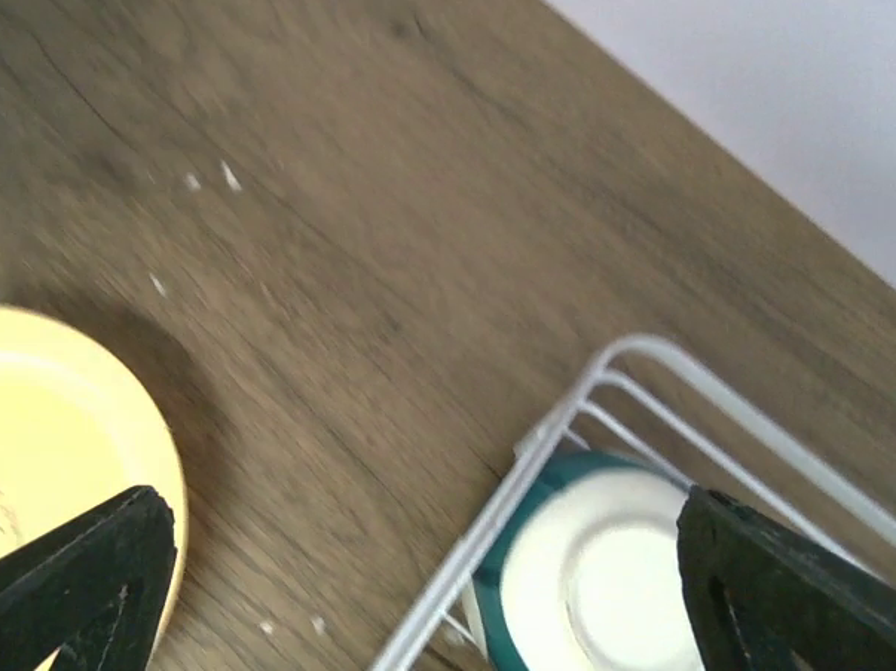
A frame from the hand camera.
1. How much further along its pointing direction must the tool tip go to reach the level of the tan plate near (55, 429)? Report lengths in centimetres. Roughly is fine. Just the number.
14
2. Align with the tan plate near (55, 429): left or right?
left
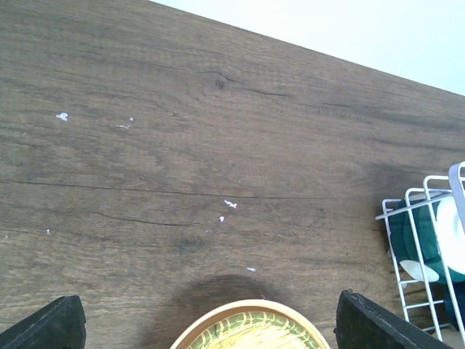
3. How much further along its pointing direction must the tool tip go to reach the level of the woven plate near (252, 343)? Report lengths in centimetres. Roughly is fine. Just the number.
13
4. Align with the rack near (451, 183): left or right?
right
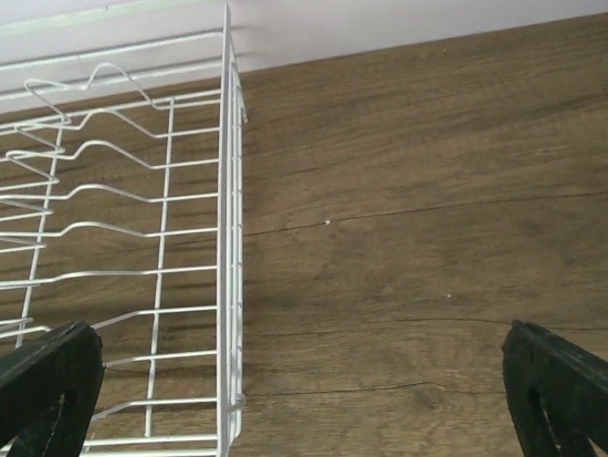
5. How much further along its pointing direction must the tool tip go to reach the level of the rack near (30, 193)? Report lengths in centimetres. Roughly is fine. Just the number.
29
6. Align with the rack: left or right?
left
